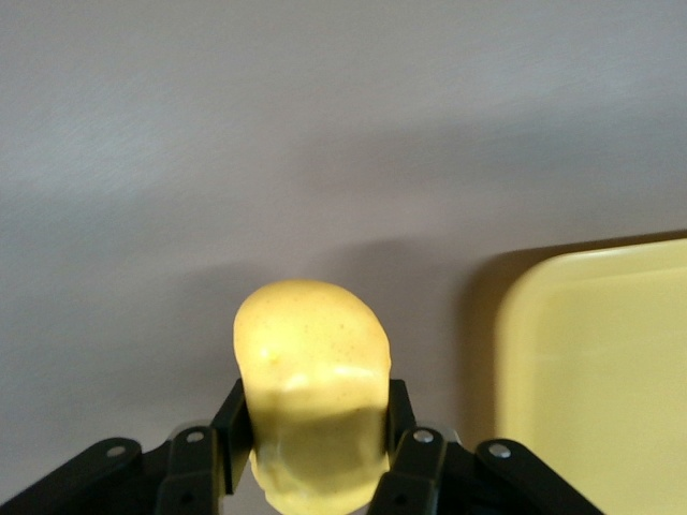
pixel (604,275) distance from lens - 20.9 cm
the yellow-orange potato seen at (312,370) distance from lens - 12.2 cm
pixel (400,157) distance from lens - 18.7 cm
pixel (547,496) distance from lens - 9.1 cm
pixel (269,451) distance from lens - 12.8 cm
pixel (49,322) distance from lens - 19.7 cm
